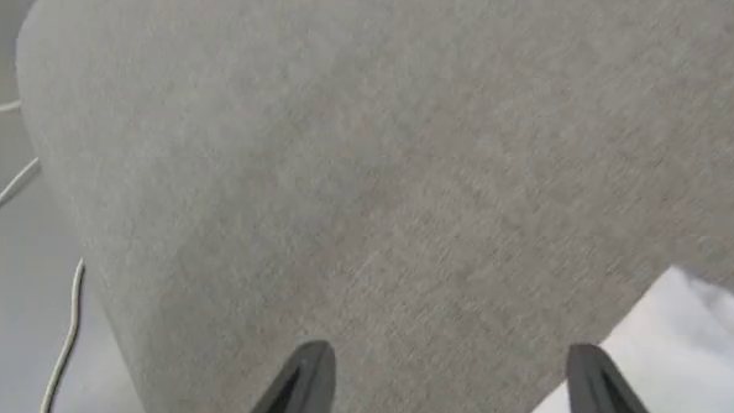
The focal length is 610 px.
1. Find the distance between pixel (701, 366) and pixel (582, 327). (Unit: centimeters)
That's roughly 3.3 cm.
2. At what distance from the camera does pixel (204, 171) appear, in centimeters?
Around 26.9 cm.
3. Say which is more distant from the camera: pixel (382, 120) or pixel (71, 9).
The more distant is pixel (71, 9).
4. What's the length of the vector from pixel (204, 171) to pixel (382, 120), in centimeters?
It comes to 8.3 cm.
